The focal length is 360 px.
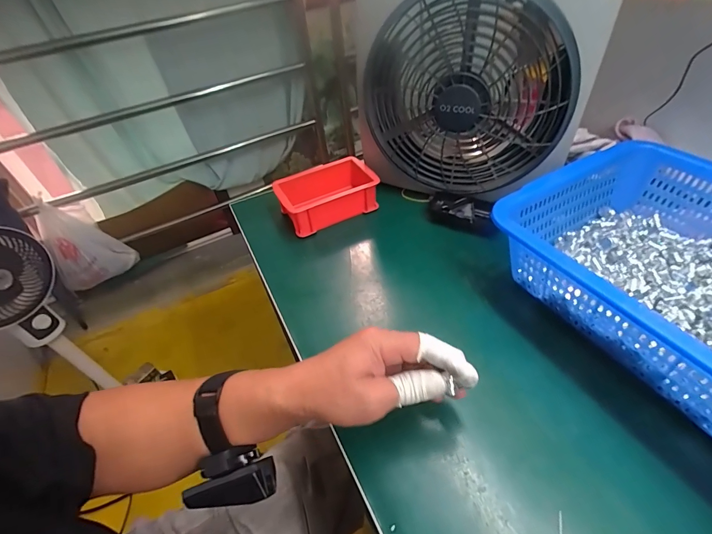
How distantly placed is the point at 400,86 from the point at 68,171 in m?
1.392

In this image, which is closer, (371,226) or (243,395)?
(243,395)

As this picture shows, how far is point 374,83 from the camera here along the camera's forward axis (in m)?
0.517

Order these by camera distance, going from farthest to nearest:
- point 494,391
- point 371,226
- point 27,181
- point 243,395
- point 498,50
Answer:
point 27,181 > point 371,226 > point 498,50 > point 494,391 > point 243,395

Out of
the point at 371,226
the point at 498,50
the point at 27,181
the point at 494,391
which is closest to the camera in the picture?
the point at 494,391

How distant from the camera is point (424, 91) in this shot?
48.4 centimetres

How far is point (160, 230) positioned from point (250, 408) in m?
1.389

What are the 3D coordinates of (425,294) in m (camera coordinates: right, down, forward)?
(0.092, 0.036, 0.466)

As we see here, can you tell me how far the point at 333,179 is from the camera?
57.2 cm

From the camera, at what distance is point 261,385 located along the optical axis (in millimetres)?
291

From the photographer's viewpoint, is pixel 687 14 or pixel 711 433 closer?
pixel 711 433

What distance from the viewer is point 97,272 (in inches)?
52.38

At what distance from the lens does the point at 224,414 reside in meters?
0.288

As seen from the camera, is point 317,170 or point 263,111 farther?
point 263,111

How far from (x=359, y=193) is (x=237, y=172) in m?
1.084

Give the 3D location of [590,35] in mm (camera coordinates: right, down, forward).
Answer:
(259, -254, 393)

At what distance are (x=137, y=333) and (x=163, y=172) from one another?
0.737m

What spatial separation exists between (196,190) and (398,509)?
1459 mm

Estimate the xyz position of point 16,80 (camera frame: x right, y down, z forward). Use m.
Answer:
(-1.052, -0.580, 1.119)

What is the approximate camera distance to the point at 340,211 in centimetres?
55.5

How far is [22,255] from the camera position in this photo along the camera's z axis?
0.860m

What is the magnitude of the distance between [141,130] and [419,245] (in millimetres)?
1205

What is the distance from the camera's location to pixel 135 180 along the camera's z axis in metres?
1.320
